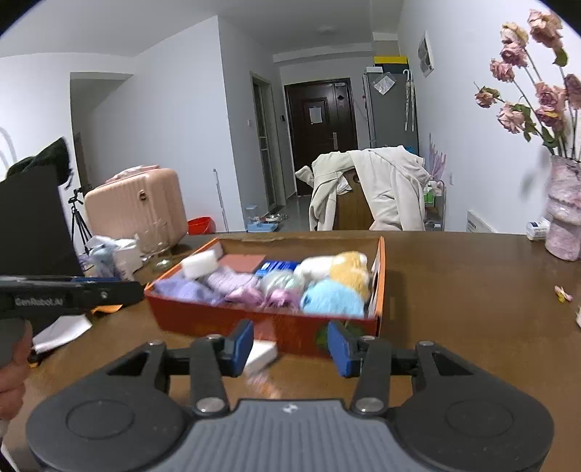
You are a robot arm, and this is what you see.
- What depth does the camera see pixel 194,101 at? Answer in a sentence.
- Pixel 194,101 sits about 8 feet away.
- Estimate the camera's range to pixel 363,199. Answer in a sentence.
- It's 4 feet away.
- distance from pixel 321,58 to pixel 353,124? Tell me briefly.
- Best guess: 4 feet.
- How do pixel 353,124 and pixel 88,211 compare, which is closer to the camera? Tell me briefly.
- Pixel 88,211, it seems.
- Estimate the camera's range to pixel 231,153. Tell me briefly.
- Around 9 feet.
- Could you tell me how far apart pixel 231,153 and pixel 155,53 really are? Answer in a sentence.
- It's about 6 feet.
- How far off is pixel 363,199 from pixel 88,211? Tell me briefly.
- About 3 feet, straight-line.
